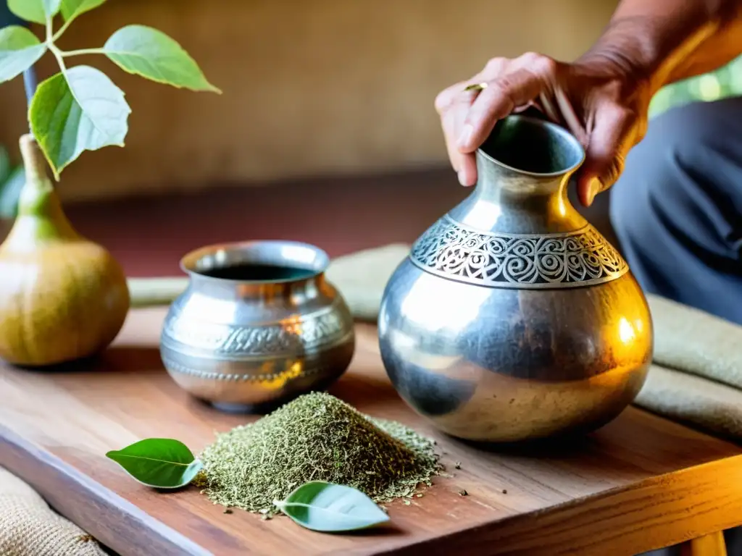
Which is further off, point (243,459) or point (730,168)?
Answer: Point (730,168)
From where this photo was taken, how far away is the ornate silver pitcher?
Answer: 81.4 centimeters
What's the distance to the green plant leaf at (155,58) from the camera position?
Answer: 91.9 centimeters
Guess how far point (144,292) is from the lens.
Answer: 120.6 centimeters
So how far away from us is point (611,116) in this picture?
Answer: 91.0 centimeters
